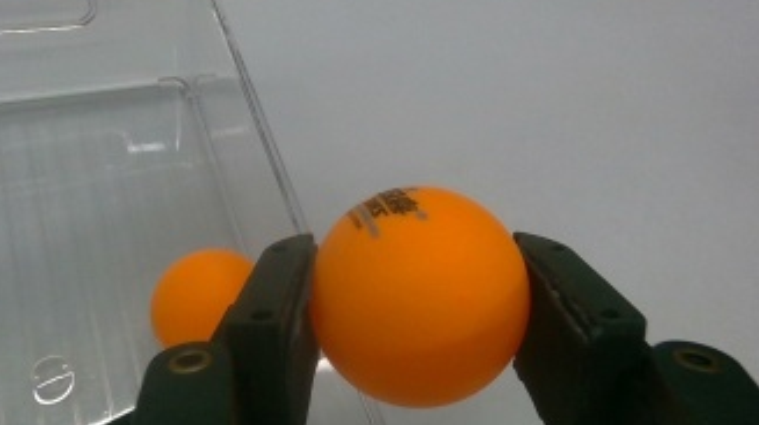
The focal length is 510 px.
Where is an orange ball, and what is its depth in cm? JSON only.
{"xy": [421, 275], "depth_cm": 6.5}
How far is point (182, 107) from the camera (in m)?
0.234
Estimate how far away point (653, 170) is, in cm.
29.6
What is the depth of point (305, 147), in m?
0.242
